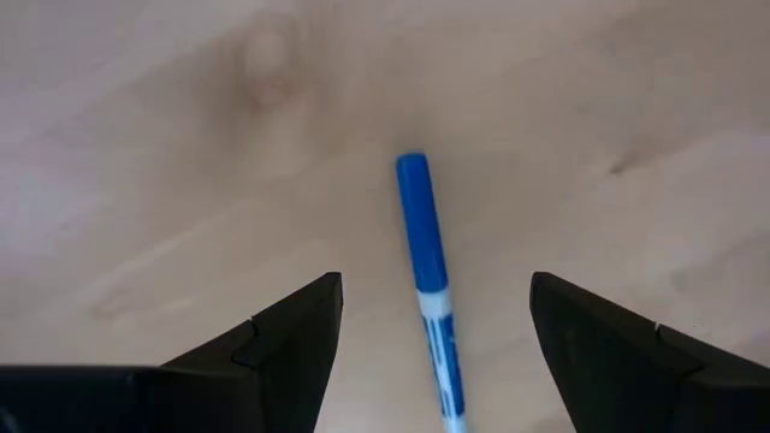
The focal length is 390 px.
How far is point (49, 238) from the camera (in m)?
0.126
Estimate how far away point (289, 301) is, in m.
0.084
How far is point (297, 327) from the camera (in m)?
0.073
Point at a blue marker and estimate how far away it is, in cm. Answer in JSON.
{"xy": [413, 173], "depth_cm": 12.2}
